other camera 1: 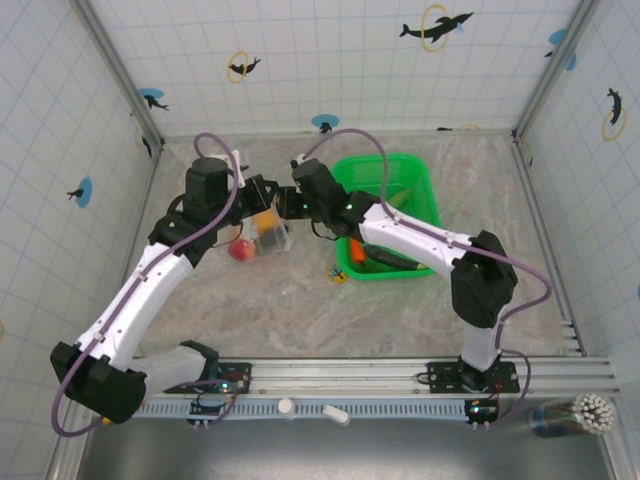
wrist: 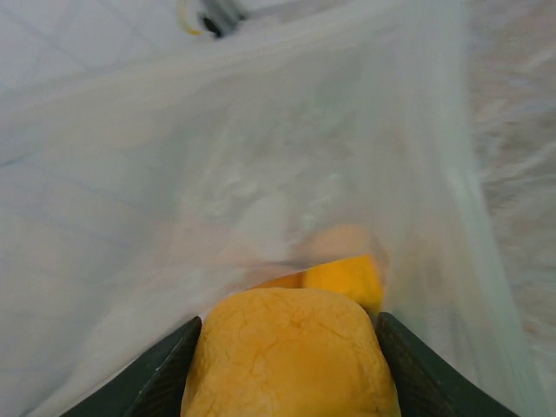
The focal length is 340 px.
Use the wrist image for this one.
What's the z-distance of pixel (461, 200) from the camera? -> 0.287 m.
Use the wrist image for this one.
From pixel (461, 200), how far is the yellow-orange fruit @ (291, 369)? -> 0.265 m.
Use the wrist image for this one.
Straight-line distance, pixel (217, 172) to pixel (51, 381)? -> 0.418 m.
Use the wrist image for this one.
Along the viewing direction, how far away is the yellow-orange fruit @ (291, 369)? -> 0.074 m.
